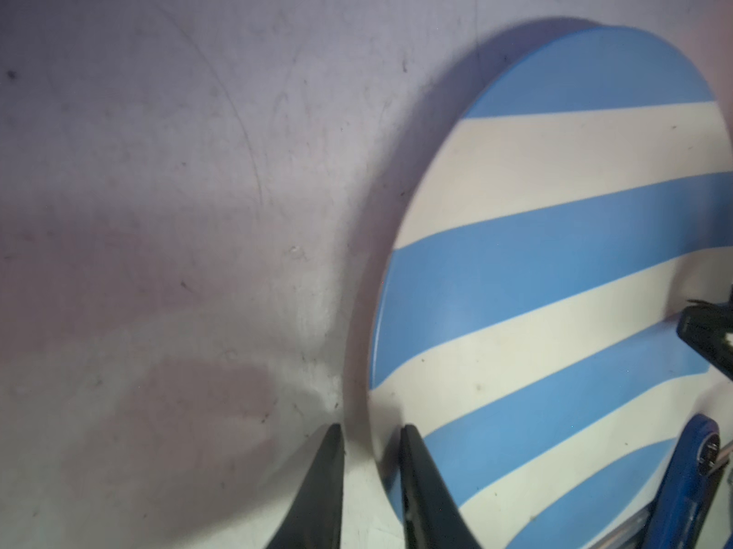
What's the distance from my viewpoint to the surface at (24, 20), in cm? 6.0
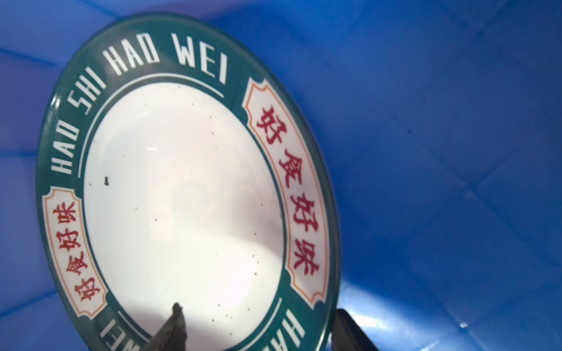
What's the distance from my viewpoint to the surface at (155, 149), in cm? 13.3
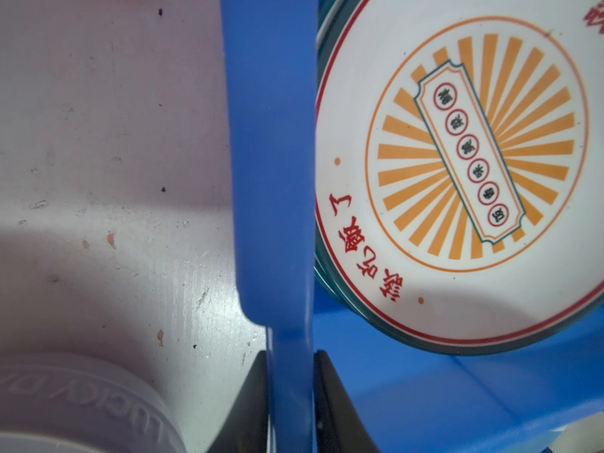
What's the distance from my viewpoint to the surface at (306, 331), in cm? 7.1
